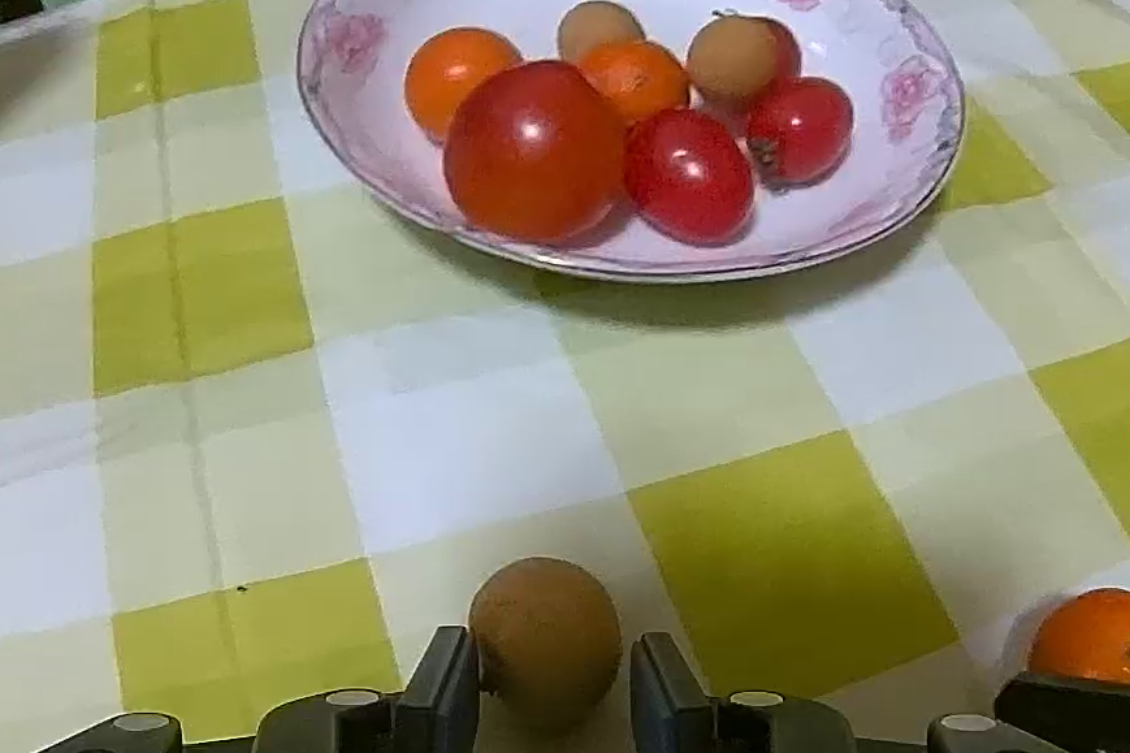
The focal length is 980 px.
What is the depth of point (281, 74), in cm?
27.7
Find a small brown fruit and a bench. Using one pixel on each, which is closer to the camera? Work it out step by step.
Small brown fruit: pixel (545, 643), depth ≈ 14.8 cm
Bench: pixel (44, 360), depth ≈ 21.1 cm
Compare the depths: 14.8 < 21.1
Closer to the camera: small brown fruit
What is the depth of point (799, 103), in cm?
23.2
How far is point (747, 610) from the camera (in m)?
0.188
